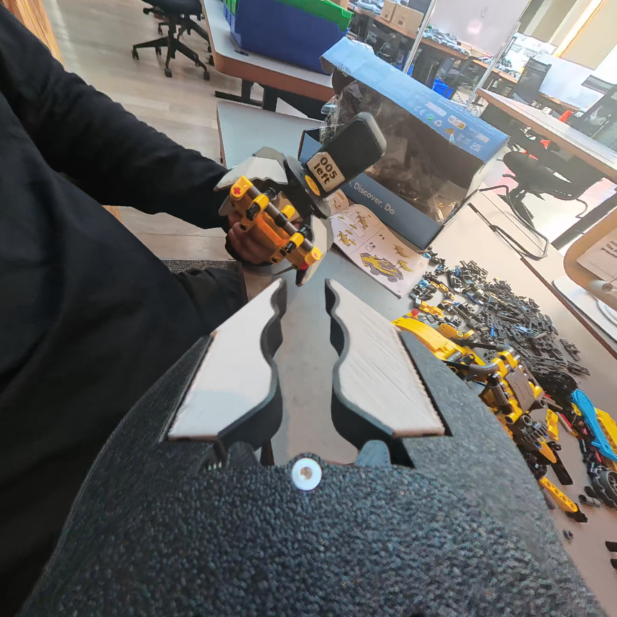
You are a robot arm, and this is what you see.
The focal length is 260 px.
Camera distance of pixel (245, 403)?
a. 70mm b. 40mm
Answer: a.
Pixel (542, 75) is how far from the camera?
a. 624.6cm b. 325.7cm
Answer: b.
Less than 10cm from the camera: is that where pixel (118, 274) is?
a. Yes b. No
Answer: b.
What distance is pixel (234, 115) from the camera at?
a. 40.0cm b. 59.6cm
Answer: b.
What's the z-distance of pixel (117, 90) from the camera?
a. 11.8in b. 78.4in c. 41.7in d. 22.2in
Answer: b.
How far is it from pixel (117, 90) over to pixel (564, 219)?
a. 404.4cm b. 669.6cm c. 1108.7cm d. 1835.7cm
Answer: a.
